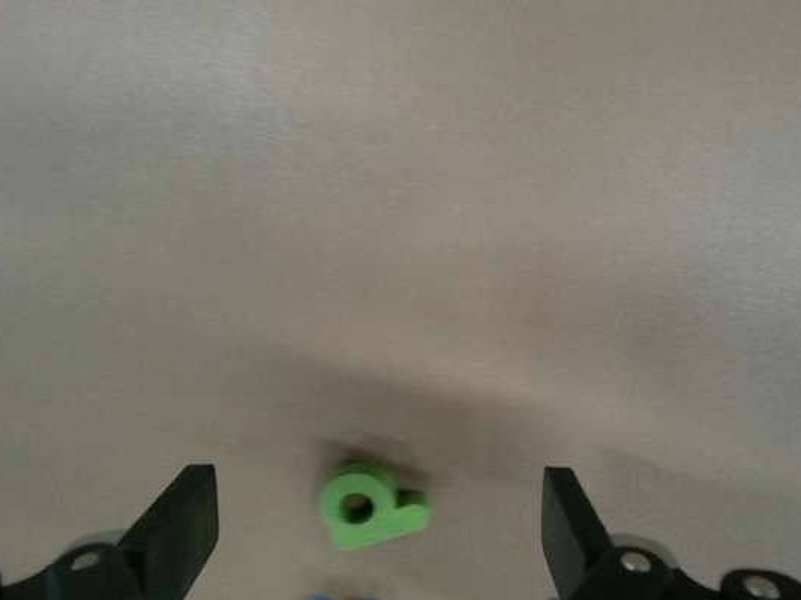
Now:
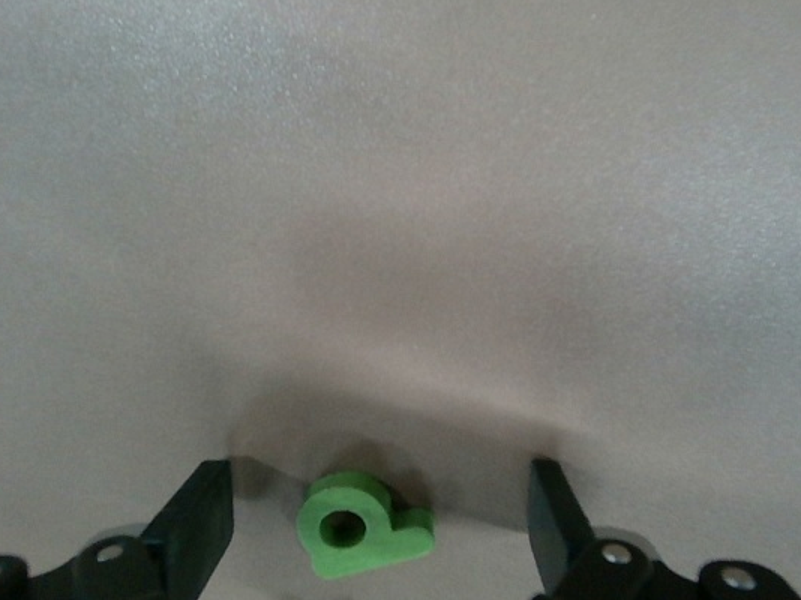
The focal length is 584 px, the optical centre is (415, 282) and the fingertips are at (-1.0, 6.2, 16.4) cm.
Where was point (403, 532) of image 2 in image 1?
[404, 510]
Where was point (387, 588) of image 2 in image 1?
[397, 560]
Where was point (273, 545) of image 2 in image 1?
[298, 522]
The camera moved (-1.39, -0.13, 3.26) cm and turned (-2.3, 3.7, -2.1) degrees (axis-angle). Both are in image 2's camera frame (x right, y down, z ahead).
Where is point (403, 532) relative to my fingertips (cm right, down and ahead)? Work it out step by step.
Match in image 1: (404, 510)
Lens distortion: small
Without the rotation = (404, 510) rotated by (2.3, -3.7, 2.1) degrees = (359, 483)
Disparity in y = 483 − 532 = -49 px
Pixels from centre = 483 − 282 = 201 px
Depth = (focal length × move down − pixels from centre × move ahead) / disparity = (584 × (-0.13) − 201 × 3.26) / (-49) = (-75.92 − 655.26) / (-49) = -731.18 / (-49) = 14.9 cm
Right of the camera = (x − centre x) × depth / focal length = (403 − 415) × 14.9 / 584 = -0.3 cm
Down from the camera = (y − centre y) × depth / focal length = (532 − 282) × 14.9 / 584 = 6.4 cm
From the fingertips = (right, down, depth) − fingertips = (-0.3, 6.4, 14.9) − (-1.0, 6.2, 16.4) = (0.7, 0.2, -1.5) cm
Between the fingers? yes
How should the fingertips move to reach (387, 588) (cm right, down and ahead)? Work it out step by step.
Match in image 1: (397, 560)
Lens distortion: small
Without the rotation = (397, 560) rotated by (2.3, -3.7, 2.1) degrees = (350, 531)
Disparity in y = 531 − 588 = -57 px
Pixels from centre = 531 − 282 = 249 px
Depth = (focal length × move down − pixels from centre × move ahead) / disparity = (584 × (-0.13) − 249 × 3.26) / (-57) = (-75.92 − 811.74) / (-57) = -887.66 / (-57) = 15.6 cm
Right of the camera = (x − centre x) × depth / focal length = (387 − 415) × 15.6 / 584 = -0.7 cm
Down from the camera = (y − centre y) × depth / focal length = (588 − 282) × 15.6 / 584 = 8.2 cm
From the fingertips = (right, down, depth) − fingertips = (-0.7, 8.2, 15.6) − (-1.0, 6.2, 16.4) = (0.3, 2.0, -0.8) cm
Between the fingers? no
